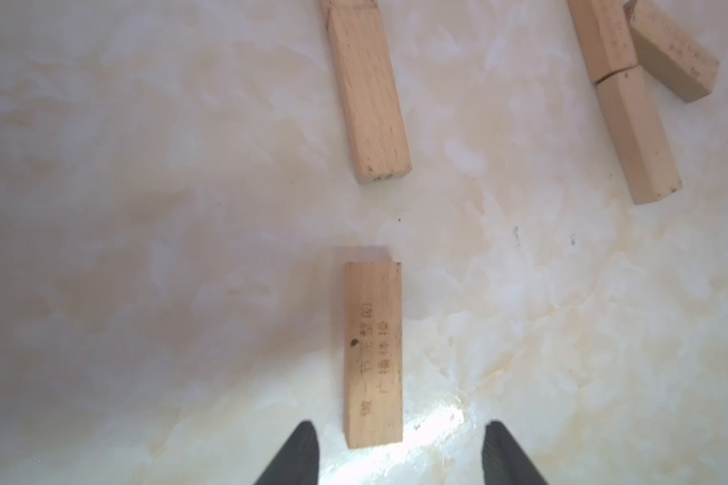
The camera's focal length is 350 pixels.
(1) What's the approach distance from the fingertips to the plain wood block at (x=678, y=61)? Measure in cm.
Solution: 18.4 cm ahead.
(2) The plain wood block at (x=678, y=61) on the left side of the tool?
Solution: no
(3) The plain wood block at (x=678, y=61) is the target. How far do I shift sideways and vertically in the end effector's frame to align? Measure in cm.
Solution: It's 17.8 cm to the right and 8.4 cm up in the gripper's frame.
